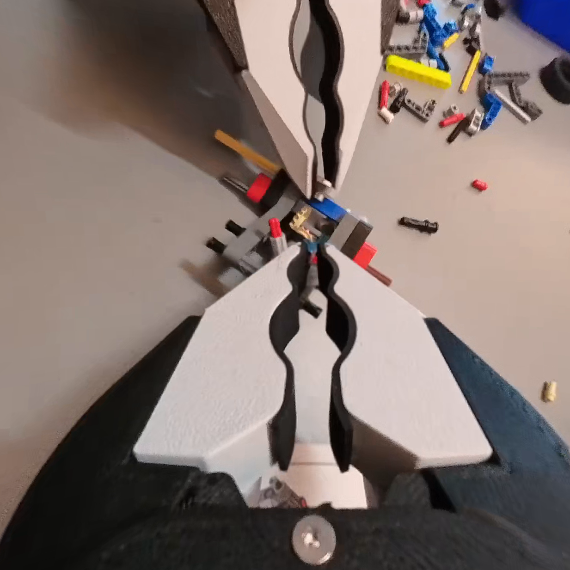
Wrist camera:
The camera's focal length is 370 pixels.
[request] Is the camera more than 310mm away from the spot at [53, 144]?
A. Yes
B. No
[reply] B.
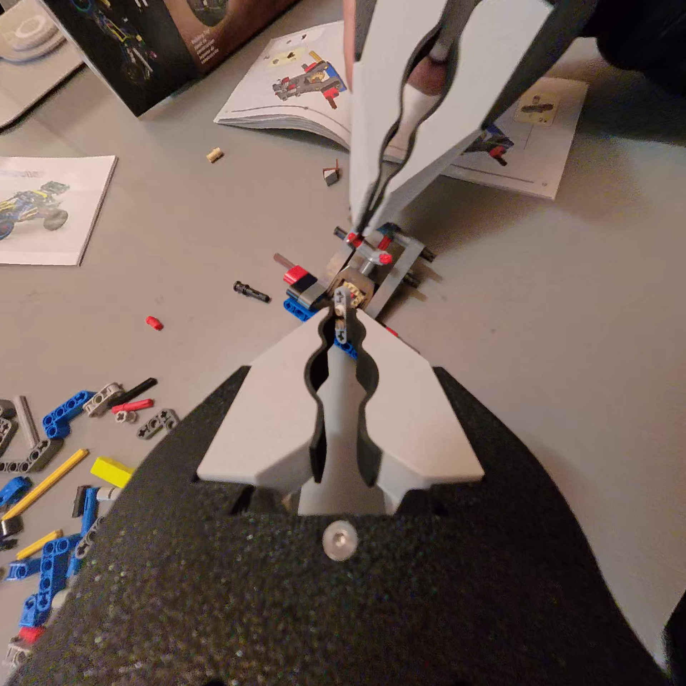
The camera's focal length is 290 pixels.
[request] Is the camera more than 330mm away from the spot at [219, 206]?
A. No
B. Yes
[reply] A.
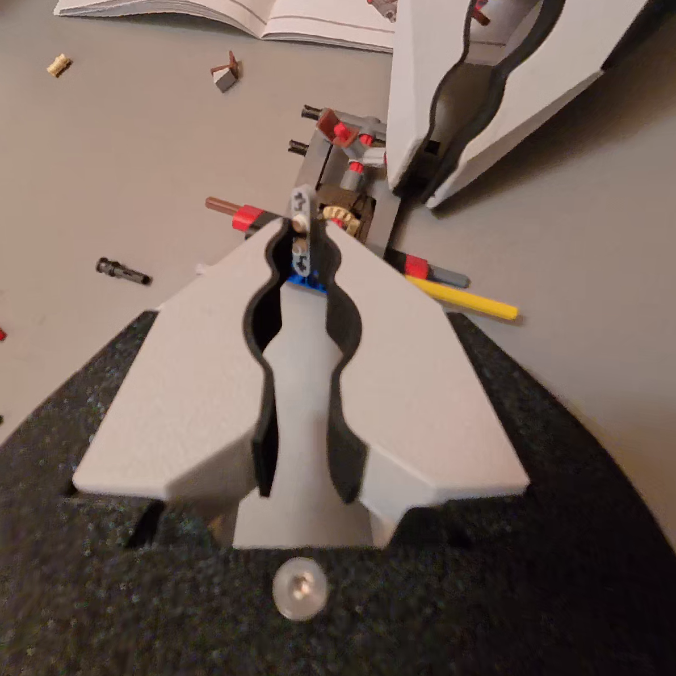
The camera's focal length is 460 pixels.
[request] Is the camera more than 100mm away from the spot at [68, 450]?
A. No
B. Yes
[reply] A.
